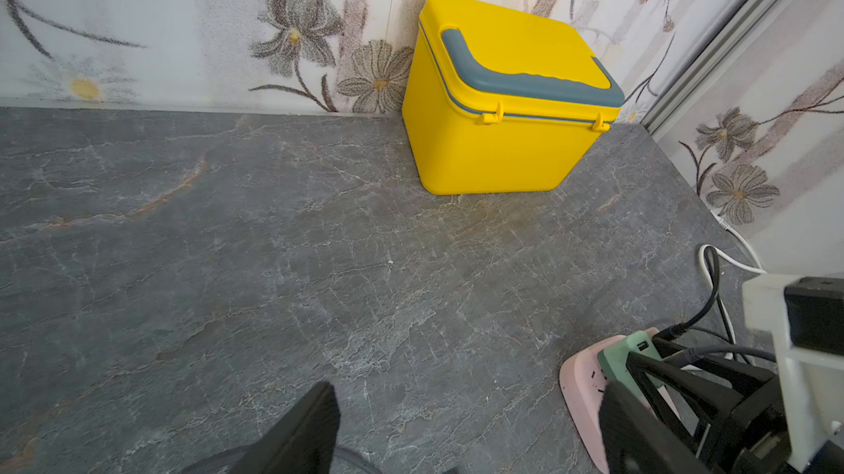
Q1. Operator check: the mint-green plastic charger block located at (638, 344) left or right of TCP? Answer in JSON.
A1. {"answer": "right"}

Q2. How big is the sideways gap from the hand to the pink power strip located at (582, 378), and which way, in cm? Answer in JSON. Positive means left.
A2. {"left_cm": -10.6}

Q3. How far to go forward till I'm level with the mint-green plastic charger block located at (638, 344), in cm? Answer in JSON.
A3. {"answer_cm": 14.8}

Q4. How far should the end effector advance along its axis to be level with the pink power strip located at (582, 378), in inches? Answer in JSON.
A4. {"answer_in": 5.9}

